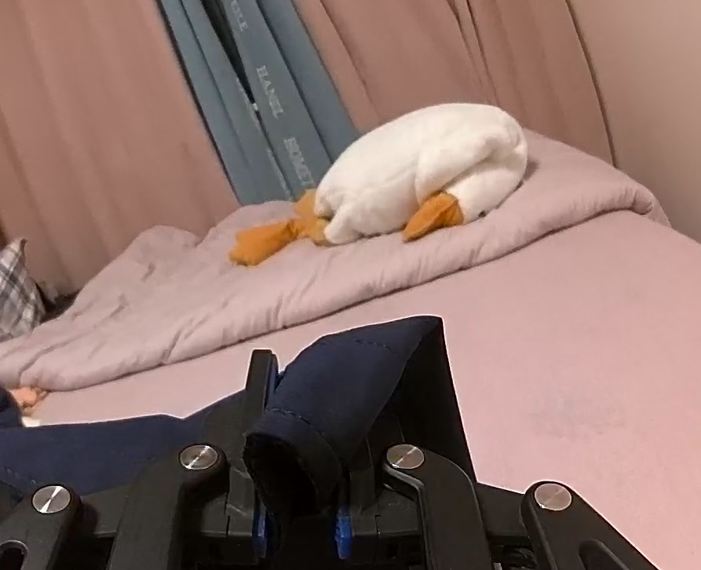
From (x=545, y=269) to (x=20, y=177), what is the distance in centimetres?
181.1

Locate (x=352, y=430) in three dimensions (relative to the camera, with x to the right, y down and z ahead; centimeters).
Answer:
(0.1, 2.8, 9.0)

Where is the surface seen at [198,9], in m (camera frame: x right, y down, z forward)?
(-0.474, -0.880, 1.308)

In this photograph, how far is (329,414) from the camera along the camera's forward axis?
9.1 cm

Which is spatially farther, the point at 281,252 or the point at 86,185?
the point at 86,185

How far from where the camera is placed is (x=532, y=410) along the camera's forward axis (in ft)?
1.64

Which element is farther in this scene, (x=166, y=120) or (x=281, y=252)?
(x=166, y=120)

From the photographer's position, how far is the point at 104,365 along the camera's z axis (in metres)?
0.98

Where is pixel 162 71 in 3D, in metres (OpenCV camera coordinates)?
(-0.617, -0.705, 1.401)

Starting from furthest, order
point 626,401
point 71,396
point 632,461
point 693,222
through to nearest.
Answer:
1. point 693,222
2. point 71,396
3. point 626,401
4. point 632,461

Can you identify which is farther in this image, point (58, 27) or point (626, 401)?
point (58, 27)

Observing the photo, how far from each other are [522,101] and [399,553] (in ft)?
5.25

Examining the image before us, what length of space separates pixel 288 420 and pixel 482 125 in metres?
0.91

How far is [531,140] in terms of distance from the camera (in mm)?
1125

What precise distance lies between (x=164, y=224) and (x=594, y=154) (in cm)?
154.6

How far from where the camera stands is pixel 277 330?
3.059 feet

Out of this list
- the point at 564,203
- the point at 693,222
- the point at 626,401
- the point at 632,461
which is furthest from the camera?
the point at 693,222

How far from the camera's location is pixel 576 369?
1.710 feet

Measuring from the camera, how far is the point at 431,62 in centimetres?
140.3

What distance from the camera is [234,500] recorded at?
0.256ft

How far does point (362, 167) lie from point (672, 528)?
2.840 ft

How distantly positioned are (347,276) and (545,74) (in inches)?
40.91

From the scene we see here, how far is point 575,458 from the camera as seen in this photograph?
411 mm
